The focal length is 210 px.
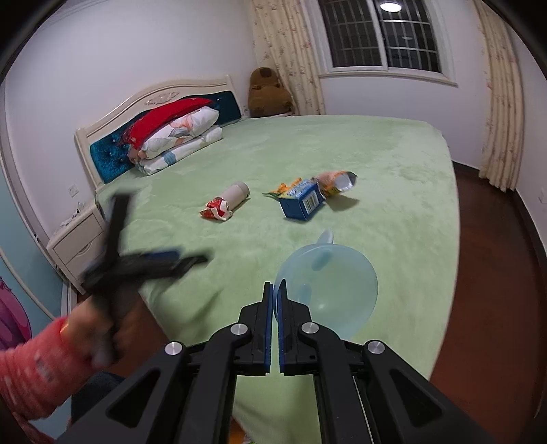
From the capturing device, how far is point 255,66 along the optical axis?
2049 millimetres

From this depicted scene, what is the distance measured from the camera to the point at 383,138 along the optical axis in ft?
2.492

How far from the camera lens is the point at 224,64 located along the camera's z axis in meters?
1.758

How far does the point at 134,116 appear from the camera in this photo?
4.275 feet

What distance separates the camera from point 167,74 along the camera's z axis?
138.5cm

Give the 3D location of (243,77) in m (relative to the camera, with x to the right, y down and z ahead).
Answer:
(-0.399, -1.957, 2.008)

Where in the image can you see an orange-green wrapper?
(285, 190)

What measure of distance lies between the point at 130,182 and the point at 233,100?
1.506 metres

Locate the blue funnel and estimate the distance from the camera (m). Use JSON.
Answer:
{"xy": [328, 290], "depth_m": 0.144}

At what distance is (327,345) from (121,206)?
21.4 cm

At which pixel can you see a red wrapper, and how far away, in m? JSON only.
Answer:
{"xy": [215, 210], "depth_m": 0.437}

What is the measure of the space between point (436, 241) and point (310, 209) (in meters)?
0.243

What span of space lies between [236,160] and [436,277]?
836 millimetres

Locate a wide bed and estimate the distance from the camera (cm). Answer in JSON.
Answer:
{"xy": [393, 164], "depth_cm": 52.7}

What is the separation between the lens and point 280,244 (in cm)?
34.6

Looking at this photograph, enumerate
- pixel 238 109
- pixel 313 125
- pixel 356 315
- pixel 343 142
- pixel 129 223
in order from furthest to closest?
pixel 238 109 → pixel 313 125 → pixel 343 142 → pixel 129 223 → pixel 356 315

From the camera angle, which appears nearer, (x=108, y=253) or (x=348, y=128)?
(x=108, y=253)

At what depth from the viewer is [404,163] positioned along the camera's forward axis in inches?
20.54

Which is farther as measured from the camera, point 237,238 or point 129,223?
point 129,223

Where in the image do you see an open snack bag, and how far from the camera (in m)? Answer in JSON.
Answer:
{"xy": [337, 183], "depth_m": 0.370}

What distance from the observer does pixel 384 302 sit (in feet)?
0.750

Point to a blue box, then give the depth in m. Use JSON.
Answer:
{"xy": [303, 202], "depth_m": 0.371}

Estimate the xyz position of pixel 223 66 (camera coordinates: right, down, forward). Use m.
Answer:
(-0.599, -1.972, 1.766)
